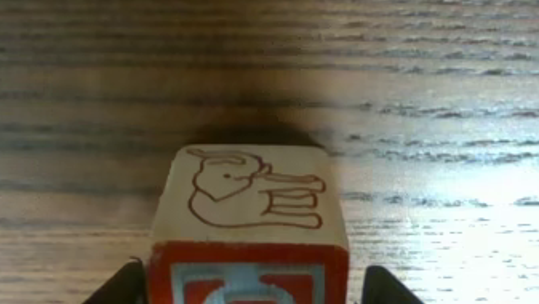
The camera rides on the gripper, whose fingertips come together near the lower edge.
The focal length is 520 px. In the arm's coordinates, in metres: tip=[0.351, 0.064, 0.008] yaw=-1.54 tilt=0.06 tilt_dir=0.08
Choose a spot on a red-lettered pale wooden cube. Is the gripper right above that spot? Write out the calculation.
Red-lettered pale wooden cube: pixel (248, 264)
Where the gripper would land: (251, 291)
Offset right in the image ≈ -0.001 m
Offset up in the image ≈ 0.015 m
Image right, in the arm's axes = (cos(yaw), sin(yaw)) = (cos(-1.54), sin(-1.54)) = (0.031, -1.000)
Image up, in the arm's axes = (-sin(yaw), cos(yaw)) = (1.000, 0.031)
Move = offset right × image right + offset up × image up = -0.001 × (0.031, -1.000) + 0.015 × (1.000, 0.031) = (0.015, 0.001) m
Goal = tip + move = (0.351, 0.064) + (0.015, 0.001) = (0.366, 0.065) m
Length of the move = √(0.015² + 0.001²) = 0.015 m
Lined up (within 0.02 m)? 0.015 < 0.02, so yes
